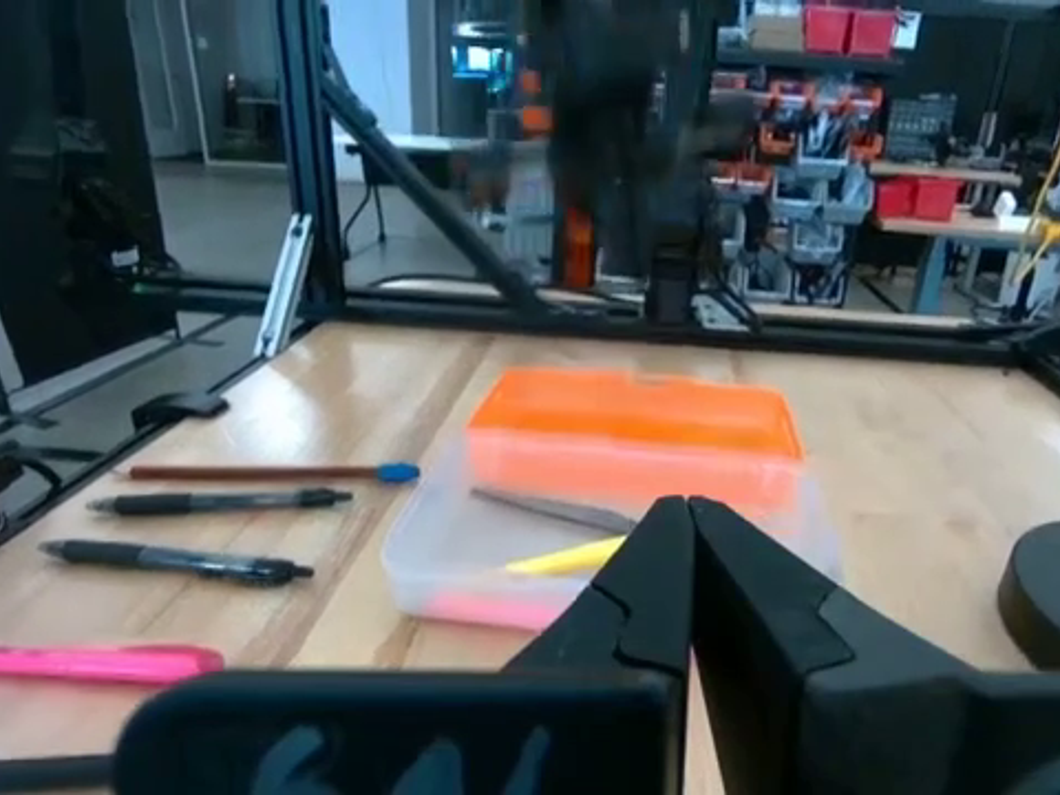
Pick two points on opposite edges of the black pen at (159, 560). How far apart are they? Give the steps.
Real size ~ 13.9 cm
Endpoints: (40, 549), (310, 576)
Size in the image = sqrt((310 - 40)**2 + (576 - 549)**2) = 271 px
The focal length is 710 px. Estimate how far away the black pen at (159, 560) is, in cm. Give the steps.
Distance from the camera = focal length * real size / size in the image = 710 * 13.9 / 271 = 36.4 cm
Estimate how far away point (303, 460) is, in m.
0.461
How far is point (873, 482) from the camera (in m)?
0.475
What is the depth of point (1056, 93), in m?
3.442
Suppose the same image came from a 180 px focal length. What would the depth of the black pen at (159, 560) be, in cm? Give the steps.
Distance from the camera = focal length * real size / size in the image = 180 * 13.9 / 271 = 9.2 cm
